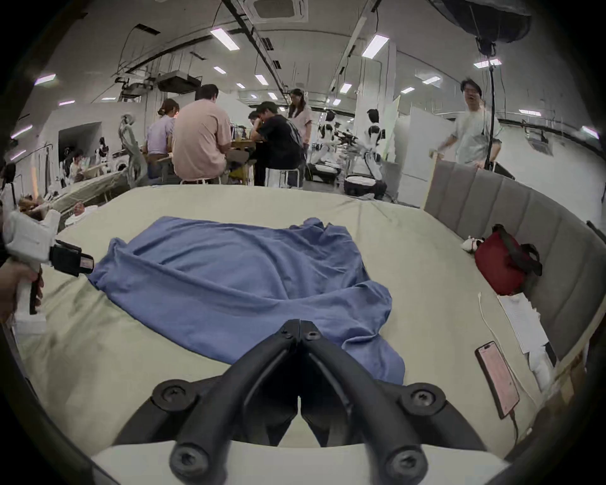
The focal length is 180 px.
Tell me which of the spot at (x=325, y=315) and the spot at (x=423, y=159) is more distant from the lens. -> the spot at (x=423, y=159)
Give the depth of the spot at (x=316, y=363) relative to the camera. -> approx. 70 mm
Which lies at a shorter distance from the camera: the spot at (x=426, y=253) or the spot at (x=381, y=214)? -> the spot at (x=426, y=253)
